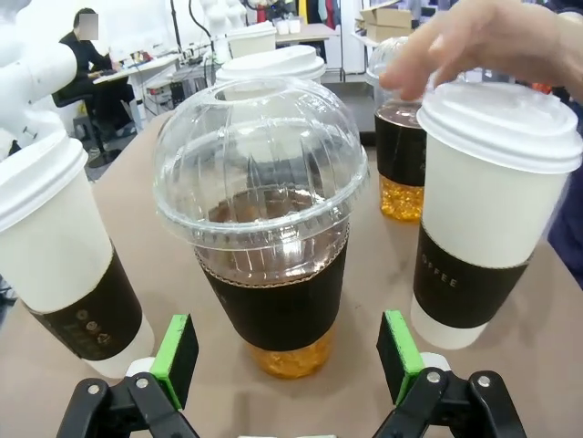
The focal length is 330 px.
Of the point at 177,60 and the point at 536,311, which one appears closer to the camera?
the point at 536,311

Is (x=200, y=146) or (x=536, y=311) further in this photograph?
(x=536, y=311)

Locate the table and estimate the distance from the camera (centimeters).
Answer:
[384,266], 28.0 centimeters

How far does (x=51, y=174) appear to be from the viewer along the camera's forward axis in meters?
0.122

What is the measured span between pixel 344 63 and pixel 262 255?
463.2 centimetres

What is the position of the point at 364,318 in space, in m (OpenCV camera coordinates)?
(0.055, 0.069, 0.241)

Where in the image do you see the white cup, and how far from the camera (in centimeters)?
(478, 228), 13.9 centimeters

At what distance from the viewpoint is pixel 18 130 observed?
0.485 meters

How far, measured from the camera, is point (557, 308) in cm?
21.5

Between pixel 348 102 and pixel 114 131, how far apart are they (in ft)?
9.489

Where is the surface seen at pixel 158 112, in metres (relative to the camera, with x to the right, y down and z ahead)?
(-1.208, -1.039, 2.682)

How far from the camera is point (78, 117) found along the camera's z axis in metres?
2.908

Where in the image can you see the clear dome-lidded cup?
(264, 237)

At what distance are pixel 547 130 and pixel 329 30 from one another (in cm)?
242.3

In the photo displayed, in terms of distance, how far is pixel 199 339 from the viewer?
0.777 ft

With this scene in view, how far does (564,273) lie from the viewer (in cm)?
24.3

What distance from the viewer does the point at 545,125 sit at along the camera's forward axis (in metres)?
0.105

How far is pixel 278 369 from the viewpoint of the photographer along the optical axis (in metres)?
0.195

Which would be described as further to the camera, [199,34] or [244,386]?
[199,34]

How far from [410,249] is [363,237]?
0.155 feet
